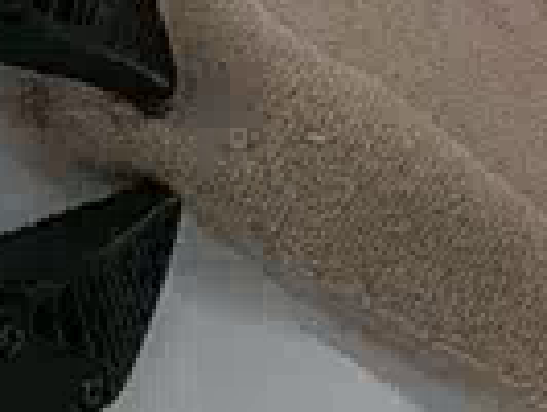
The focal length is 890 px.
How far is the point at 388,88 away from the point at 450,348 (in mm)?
66

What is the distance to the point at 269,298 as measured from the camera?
0.698ft

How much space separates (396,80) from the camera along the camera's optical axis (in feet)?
0.765

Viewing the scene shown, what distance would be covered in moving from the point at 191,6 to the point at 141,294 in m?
0.067

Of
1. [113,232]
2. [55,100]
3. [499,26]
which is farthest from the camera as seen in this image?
[499,26]

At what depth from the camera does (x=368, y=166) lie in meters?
0.209

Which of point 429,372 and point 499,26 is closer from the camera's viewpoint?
point 429,372

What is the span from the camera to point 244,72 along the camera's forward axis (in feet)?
0.669

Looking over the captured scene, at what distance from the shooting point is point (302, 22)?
0.226 m

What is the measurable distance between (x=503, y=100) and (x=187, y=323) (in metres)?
0.106

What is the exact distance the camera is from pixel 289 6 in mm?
225

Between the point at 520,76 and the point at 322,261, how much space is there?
0.085m

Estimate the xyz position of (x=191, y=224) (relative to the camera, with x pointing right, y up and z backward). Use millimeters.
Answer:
(-17, -4, -211)

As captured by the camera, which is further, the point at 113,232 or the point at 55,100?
the point at 55,100

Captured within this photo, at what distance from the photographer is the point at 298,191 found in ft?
0.683

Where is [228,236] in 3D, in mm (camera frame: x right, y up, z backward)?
(-9, -7, -211)

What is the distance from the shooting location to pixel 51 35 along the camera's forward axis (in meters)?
0.163

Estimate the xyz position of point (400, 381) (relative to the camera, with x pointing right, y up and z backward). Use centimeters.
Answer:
(3.2, -4.3, -22.0)

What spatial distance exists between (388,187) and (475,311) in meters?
0.039

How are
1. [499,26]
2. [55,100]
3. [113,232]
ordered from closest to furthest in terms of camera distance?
1. [113,232]
2. [55,100]
3. [499,26]

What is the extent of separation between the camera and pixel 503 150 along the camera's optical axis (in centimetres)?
24.1

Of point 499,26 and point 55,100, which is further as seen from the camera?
point 499,26

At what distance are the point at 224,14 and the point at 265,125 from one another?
0.086 feet
